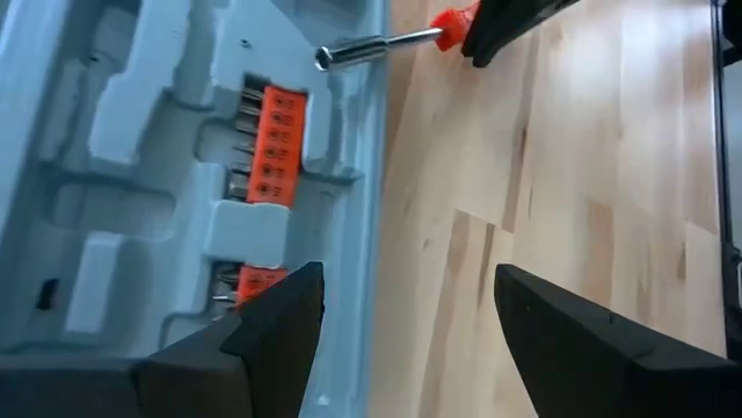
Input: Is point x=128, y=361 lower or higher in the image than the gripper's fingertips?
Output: lower
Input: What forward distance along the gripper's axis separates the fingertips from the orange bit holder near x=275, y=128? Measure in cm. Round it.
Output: about 6 cm
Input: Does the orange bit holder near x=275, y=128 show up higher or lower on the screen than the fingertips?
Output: higher
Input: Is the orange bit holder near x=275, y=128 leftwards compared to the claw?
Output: yes
